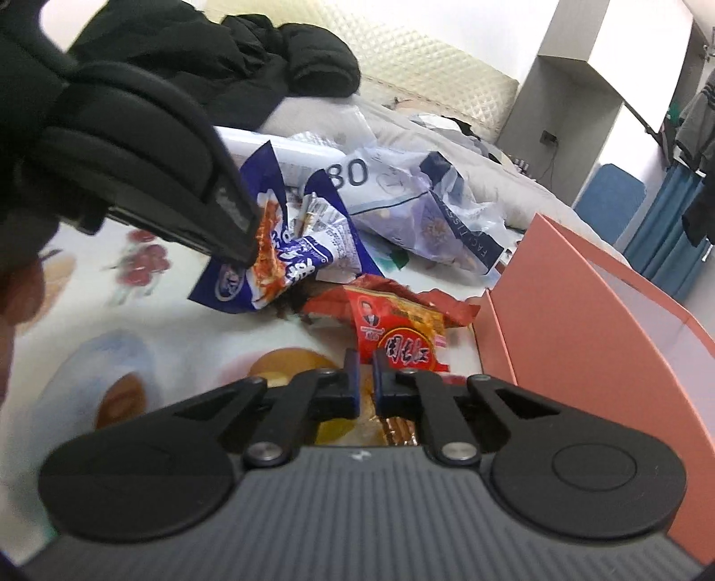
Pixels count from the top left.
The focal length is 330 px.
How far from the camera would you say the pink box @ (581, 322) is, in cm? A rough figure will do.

16 cm

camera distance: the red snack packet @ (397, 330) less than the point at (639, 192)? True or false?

true

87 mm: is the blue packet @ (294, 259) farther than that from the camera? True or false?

true

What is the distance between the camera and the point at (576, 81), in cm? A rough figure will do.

141 cm

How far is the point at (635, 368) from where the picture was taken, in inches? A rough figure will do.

4 in

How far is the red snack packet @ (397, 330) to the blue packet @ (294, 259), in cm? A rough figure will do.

9 cm

